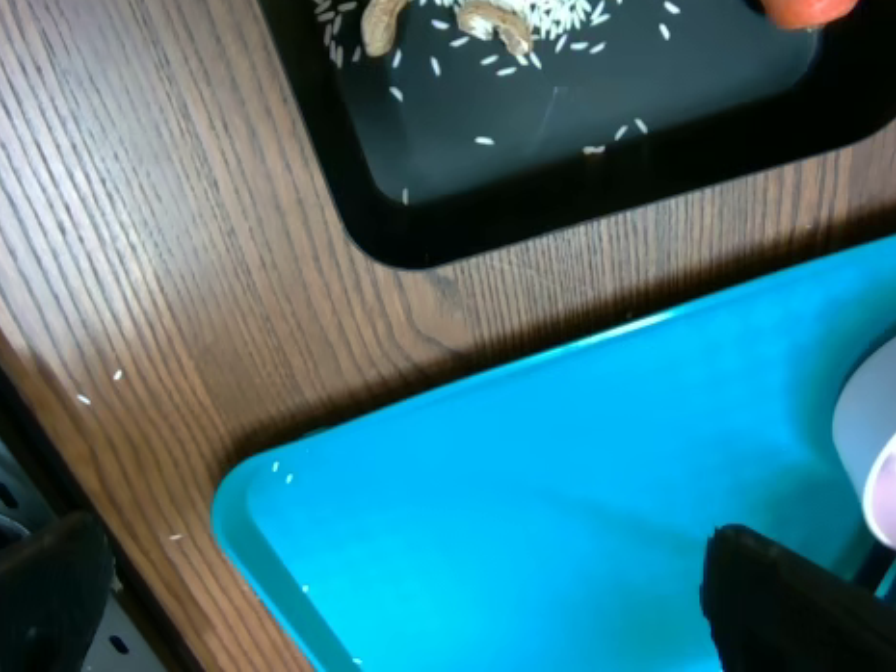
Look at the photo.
Question: Which way is the teal tray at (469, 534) from the fingertips, left or right, and how far? Answer in m. Count right as positive.
Answer: 0.032

Question: In gripper-forward terms, how far away is the teal tray from the tips? Answer in m.
Answer: 0.178

